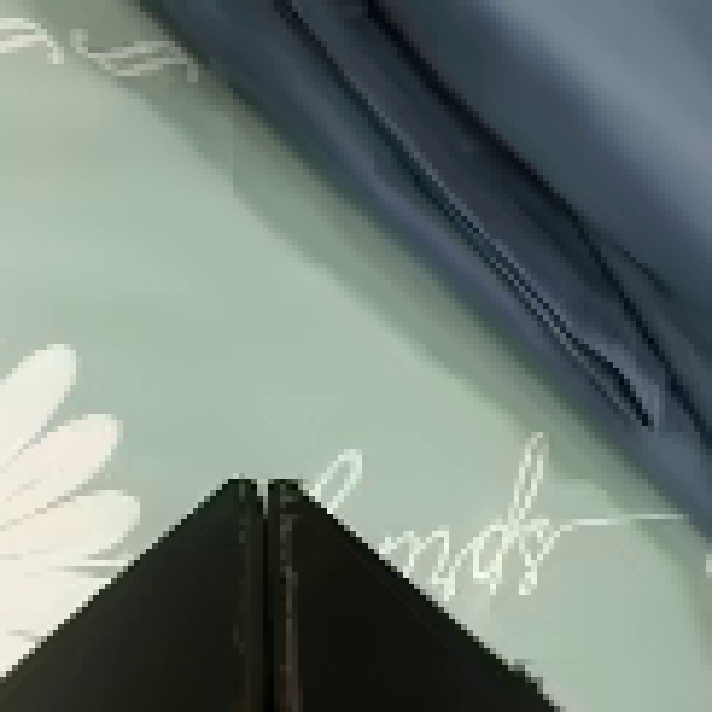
How far away does the spot at pixel (x=78, y=37) sit from the point where this was shot? [centimeters] Just the number.

30.4

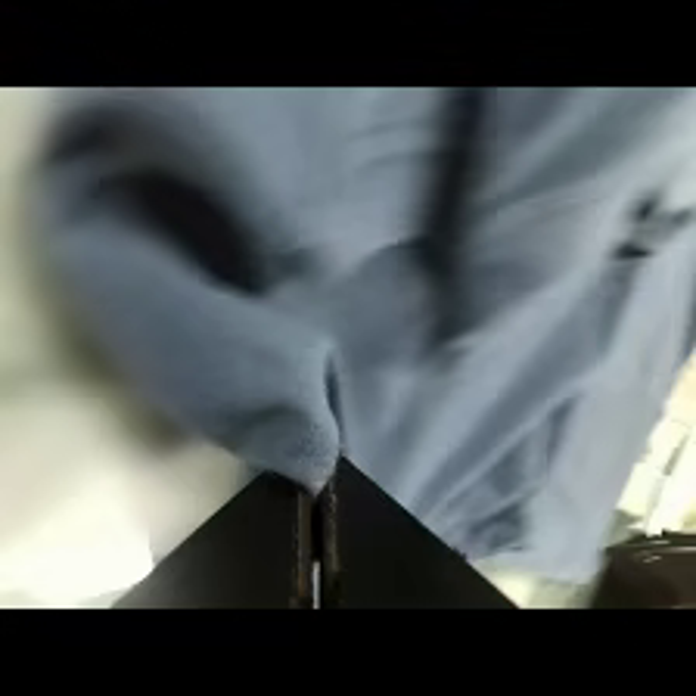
How far away does the spot at pixel (x=41, y=197) sit from the point where this was shot? [centimeters] Just the number.

12.5

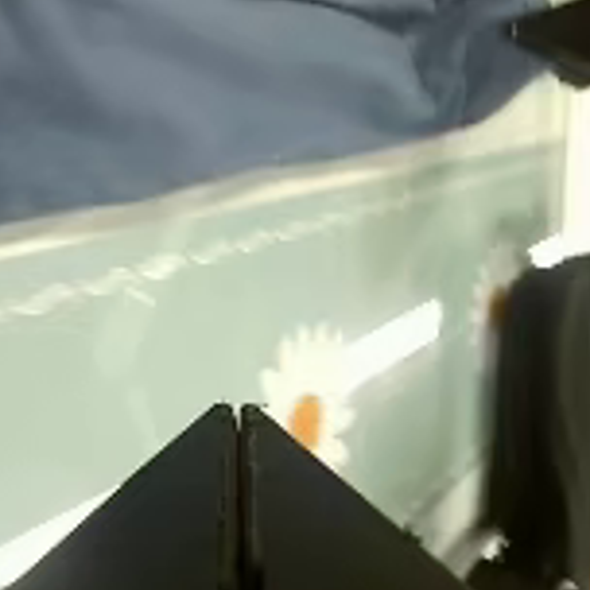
How far away does the spot at pixel (x=502, y=67) sit from the point where this was shot? [centimeters] Just the number.

62.5

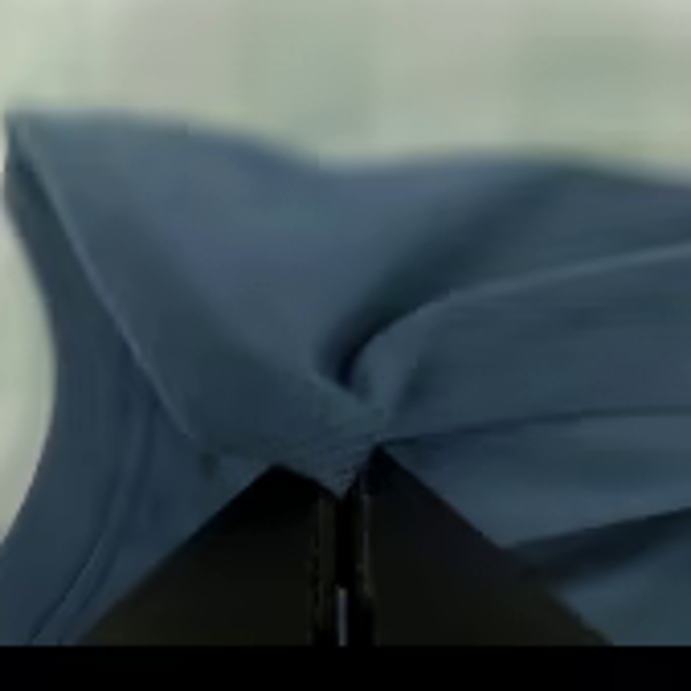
How far away does the spot at pixel (x=231, y=34) sit from the point where this was shot? [centimeters] Just the number.

25.8

